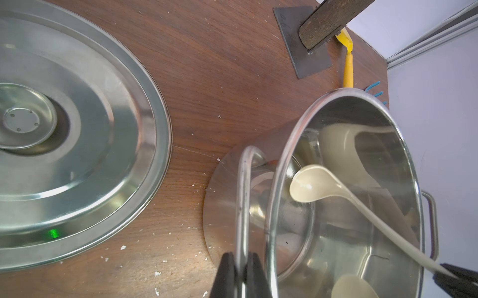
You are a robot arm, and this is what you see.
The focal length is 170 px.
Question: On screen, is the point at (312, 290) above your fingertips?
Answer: No.

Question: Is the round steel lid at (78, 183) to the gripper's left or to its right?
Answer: Left.

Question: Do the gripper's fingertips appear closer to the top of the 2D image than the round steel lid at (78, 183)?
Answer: No.

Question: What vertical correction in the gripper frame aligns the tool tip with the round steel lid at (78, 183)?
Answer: 0.9in down.

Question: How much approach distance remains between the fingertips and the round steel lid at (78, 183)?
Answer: 3.6in.

